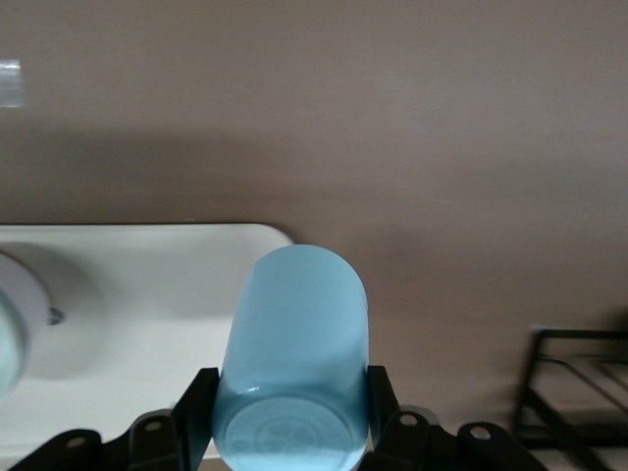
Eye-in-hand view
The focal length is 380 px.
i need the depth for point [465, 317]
about 33.7cm
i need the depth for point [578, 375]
about 36.8cm
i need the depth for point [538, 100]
about 28.5cm
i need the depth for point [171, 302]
about 30.8cm
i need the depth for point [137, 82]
about 25.9cm
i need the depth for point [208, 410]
about 13.9cm
